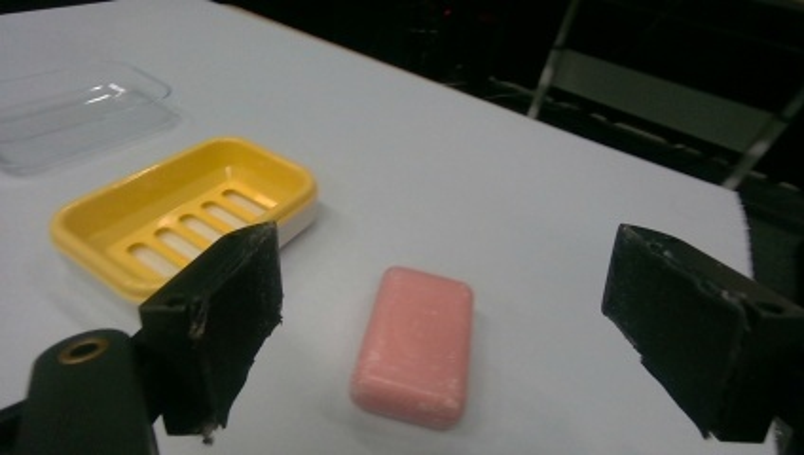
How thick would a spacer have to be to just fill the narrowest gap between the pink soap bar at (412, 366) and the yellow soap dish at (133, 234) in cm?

6.8 centimetres.

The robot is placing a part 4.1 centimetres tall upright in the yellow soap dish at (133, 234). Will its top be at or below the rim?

No.

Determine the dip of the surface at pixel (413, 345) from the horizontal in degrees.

3°.

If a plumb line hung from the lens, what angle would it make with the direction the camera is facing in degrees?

49°.

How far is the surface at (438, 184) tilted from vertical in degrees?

90°.

